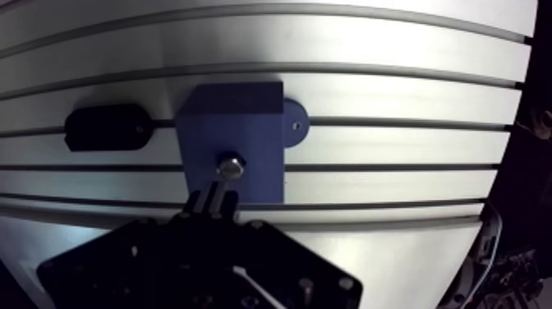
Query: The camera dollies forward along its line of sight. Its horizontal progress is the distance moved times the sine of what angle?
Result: 31 degrees
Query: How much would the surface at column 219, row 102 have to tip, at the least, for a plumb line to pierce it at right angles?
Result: 90 degrees
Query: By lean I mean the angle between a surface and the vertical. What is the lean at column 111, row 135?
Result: 80 degrees
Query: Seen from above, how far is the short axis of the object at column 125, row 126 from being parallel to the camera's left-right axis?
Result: 90 degrees
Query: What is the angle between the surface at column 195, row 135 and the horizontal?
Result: 3 degrees
